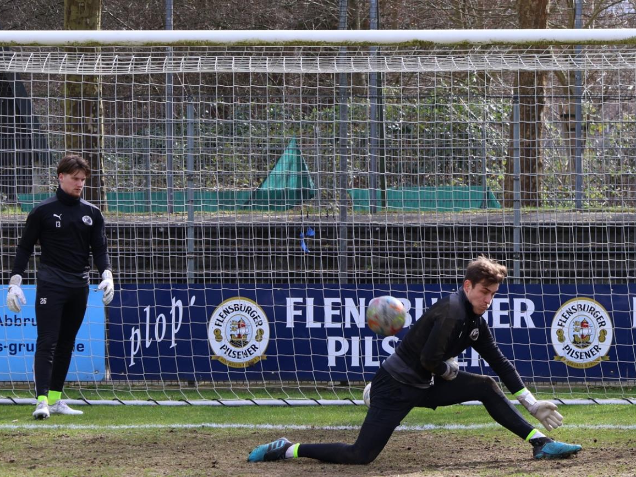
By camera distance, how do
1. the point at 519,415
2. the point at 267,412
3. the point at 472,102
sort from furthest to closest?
1. the point at 472,102
2. the point at 267,412
3. the point at 519,415

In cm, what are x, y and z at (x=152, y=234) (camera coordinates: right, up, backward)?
(-191, 5, -1864)

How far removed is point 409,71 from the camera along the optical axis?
16627 millimetres

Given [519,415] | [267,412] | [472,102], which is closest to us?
[519,415]

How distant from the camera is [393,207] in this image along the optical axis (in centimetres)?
1872

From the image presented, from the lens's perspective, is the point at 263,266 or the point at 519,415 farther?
the point at 263,266

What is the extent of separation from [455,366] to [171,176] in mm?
8426

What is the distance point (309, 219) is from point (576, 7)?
35.2 ft

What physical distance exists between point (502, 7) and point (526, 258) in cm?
2295

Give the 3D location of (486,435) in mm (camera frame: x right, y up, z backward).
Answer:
(1356, -1584, -13018)

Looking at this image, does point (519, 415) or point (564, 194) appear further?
point (564, 194)

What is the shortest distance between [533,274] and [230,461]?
8.15 metres

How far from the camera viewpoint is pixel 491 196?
61.6 feet

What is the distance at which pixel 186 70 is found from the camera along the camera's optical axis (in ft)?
52.8

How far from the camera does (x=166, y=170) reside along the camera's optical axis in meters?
18.2

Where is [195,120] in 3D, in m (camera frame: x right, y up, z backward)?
(-1.33, 1.27, -17.47)

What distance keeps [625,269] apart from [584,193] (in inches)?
39.8

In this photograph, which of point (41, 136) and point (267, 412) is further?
point (41, 136)

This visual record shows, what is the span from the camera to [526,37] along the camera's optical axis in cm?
1523

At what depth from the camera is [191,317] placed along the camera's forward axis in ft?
56.4

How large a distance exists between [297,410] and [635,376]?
384cm

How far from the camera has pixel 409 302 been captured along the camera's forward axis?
17.1 meters

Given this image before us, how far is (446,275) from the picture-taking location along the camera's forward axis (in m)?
18.6
